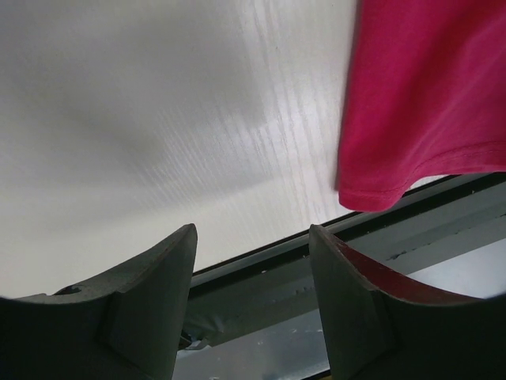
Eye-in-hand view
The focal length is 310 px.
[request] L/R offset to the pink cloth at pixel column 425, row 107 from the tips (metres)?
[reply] right 0.083 m
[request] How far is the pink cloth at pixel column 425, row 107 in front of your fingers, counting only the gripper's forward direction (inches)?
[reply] 1.7 in
